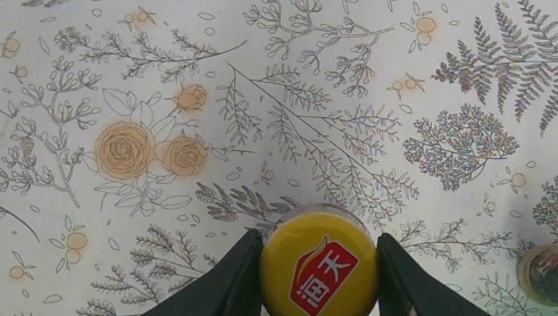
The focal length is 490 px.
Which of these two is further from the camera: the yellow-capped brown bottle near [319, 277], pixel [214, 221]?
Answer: I think pixel [214, 221].
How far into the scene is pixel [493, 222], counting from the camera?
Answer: Around 30.4cm.
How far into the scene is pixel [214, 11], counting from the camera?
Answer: It's 34.4cm away.
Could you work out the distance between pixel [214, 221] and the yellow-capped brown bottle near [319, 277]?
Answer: It's about 20.3cm.
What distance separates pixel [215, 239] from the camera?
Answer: Roughly 31.9cm from the viewpoint.
